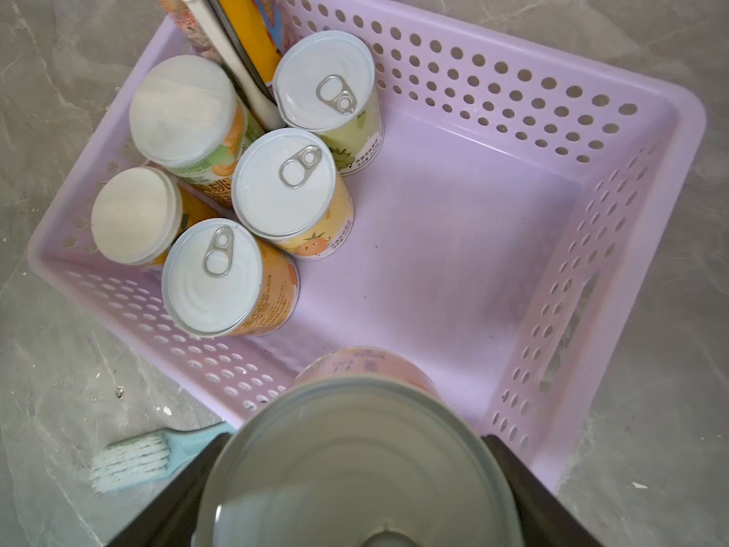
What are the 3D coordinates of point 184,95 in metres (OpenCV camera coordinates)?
(-0.120, -0.110, 0.199)

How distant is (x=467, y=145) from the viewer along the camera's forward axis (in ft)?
0.85

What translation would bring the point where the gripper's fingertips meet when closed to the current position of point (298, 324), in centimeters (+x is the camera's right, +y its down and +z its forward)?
(-5.1, -1.2, 15.7)

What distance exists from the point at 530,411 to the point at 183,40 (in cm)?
33.0

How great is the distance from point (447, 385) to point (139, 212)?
245mm

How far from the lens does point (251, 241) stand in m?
0.20

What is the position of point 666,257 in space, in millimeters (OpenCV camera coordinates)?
(213, -10, 229)

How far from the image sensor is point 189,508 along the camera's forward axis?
0.227 ft

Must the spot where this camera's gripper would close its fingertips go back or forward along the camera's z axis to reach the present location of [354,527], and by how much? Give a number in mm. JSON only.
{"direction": "back", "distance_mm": 24}

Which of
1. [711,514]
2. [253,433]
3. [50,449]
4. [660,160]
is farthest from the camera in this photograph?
[50,449]

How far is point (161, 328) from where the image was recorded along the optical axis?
20.8cm

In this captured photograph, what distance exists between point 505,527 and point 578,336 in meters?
0.12

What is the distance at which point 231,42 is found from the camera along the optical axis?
0.643 feet

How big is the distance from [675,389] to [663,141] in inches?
5.99

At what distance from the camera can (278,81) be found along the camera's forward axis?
0.730 ft

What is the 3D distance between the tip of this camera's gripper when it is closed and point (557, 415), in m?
0.11

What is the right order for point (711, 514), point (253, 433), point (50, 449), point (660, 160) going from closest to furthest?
point (253, 433), point (660, 160), point (711, 514), point (50, 449)

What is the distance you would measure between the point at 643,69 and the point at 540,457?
29.1 cm

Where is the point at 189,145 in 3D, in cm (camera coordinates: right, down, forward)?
(-11.5, -7.8, 19.6)

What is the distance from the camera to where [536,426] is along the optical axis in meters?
0.16

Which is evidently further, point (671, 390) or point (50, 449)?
point (50, 449)

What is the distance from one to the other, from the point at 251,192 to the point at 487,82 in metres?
0.17

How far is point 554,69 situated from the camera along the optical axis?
182 millimetres

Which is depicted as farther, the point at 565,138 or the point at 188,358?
the point at 565,138

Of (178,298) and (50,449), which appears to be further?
(50,449)

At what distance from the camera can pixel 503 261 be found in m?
0.24

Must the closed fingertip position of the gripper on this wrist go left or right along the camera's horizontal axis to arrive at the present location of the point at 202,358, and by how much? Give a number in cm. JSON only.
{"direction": "left", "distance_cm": 10.3}
